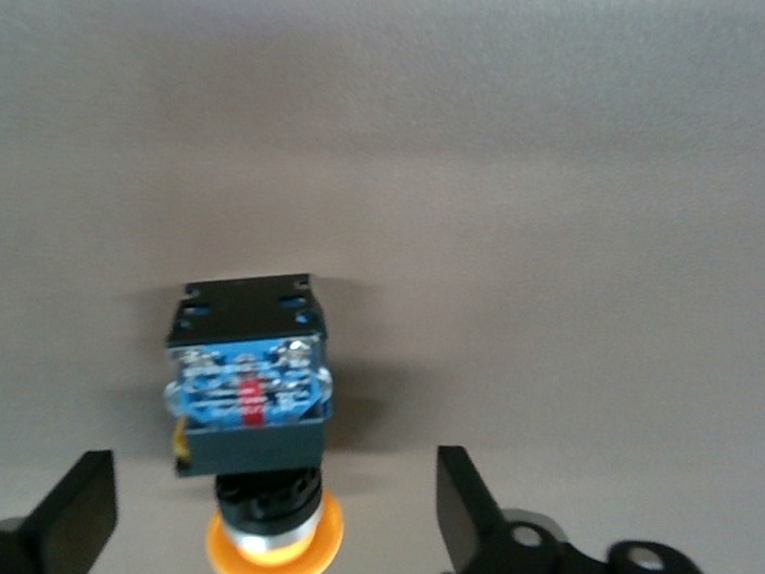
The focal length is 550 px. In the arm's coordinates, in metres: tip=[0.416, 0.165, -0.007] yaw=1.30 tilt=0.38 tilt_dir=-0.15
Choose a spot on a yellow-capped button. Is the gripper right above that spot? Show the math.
Yellow-capped button: at (250, 396)
Spot straight below the gripper: (278, 461)
Error right in the image ≈ -0.004 m
Error up in the image ≈ 0.046 m
Image right, in the arm's axes = (cos(yaw), sin(yaw)) = (cos(1.30), sin(1.30)) = (0.267, 0.964)
Image up, in the arm's axes = (-sin(yaw), cos(yaw)) = (-0.964, 0.267)
Move = error right × image right + error up × image up = -0.004 × (0.267, 0.964) + 0.046 × (-0.964, 0.267) = (-0.045, 0.008) m
New position = tip + move = (0.416, 0.165) + (-0.045, 0.008) = (0.371, 0.173) m
Length of the move = √((-0.045)² + 0.008²) = 0.046 m
Lined up (within 0.02 m)? 0.046 ≥ 0.02, so no
